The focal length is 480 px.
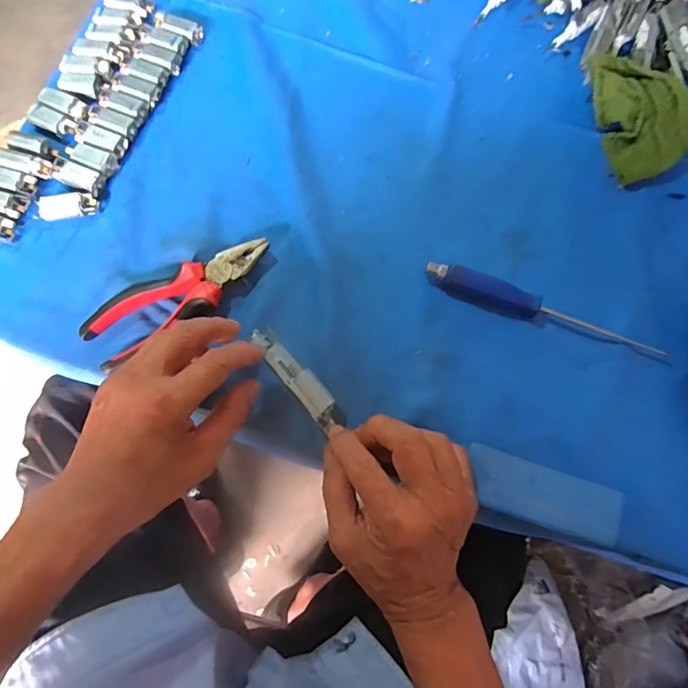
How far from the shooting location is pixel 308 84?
1.445ft

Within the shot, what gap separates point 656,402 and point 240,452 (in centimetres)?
75.9

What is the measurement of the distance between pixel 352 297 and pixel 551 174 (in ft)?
0.707

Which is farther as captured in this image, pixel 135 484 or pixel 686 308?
pixel 686 308

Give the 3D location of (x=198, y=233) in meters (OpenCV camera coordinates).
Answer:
(-0.123, -0.093, 0.390)

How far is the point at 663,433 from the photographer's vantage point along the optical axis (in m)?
0.371

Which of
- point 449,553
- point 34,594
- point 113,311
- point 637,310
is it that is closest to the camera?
point 34,594

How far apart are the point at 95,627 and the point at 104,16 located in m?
0.558

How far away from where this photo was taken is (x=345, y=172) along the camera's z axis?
420 mm

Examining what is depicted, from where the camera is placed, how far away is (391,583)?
1.029ft

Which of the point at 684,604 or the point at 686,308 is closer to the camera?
the point at 686,308

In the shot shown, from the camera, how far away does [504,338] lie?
1.278 ft

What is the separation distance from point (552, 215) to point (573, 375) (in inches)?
5.54

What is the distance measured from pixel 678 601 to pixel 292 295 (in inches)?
32.42

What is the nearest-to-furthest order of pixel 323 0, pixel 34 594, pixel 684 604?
pixel 34 594 < pixel 323 0 < pixel 684 604

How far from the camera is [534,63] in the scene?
0.472 metres

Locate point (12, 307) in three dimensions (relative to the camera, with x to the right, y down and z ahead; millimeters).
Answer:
(-264, -29, 360)

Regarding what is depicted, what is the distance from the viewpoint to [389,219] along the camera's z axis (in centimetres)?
40.9

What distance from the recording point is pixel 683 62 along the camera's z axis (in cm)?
44.5

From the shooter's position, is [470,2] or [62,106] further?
[470,2]

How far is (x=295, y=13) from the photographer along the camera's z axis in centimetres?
46.6

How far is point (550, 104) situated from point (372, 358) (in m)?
0.300

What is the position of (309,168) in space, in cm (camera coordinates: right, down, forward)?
(-3.2, -15.5, 41.7)
